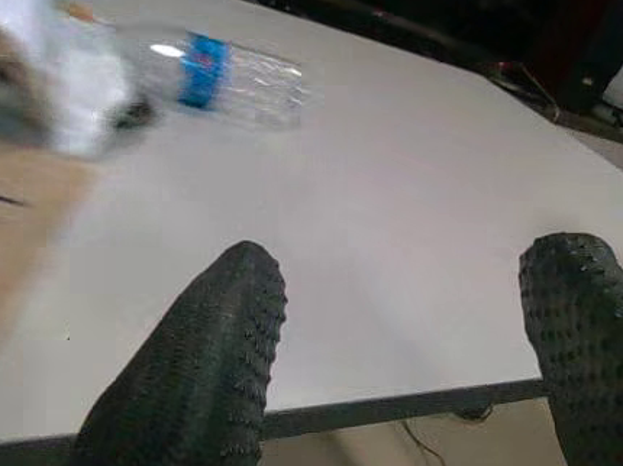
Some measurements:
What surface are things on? A white tabletop
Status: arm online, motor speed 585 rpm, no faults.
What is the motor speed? The motor speed is 585 rpm.
How long would a straight line from the bottle at (225, 78) to pixel (103, 313) be? 23.9 cm
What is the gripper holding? The gripper isn't holding anything.
Work out how far pixel (13, 138) is from the camera's viewpoint. 30.1 cm
Pixel (34, 116) vs pixel (532, 320): how much deeper into the scene is the first? 18.8 cm
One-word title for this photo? Reaching
